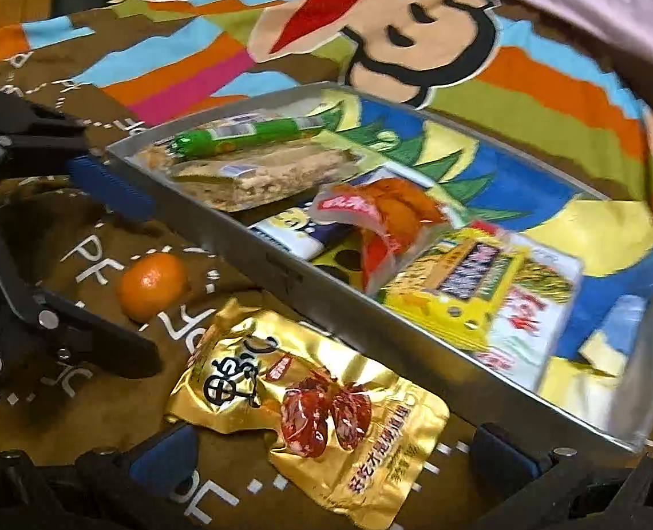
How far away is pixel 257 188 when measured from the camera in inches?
9.01

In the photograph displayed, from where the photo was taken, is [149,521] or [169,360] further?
[169,360]

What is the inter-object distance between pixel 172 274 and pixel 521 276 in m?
0.19

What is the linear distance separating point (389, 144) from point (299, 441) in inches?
12.23

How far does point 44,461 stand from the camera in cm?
11.8

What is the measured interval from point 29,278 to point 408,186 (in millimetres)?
219

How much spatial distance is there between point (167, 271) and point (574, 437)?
18.1 cm

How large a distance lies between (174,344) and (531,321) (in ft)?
0.59

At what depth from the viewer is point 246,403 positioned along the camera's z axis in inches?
5.73

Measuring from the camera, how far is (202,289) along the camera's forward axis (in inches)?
7.88

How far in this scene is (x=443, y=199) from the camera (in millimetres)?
319

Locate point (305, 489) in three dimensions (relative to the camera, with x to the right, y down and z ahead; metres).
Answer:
(-0.007, 0.073, 0.127)

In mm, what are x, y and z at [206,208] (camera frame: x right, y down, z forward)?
(-62, -30, 215)

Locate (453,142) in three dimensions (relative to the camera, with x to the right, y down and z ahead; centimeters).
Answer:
(11.6, -11.7, 37.5)

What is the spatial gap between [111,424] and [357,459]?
92mm

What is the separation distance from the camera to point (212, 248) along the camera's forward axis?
224 millimetres

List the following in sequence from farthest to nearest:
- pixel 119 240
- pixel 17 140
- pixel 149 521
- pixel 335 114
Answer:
pixel 335 114, pixel 119 240, pixel 17 140, pixel 149 521

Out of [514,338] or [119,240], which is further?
[119,240]

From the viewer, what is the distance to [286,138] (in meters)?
0.32

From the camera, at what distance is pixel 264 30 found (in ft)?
1.60

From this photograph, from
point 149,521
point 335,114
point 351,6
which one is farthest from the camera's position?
point 351,6

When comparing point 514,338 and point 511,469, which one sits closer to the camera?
point 511,469

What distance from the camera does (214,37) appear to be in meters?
0.46
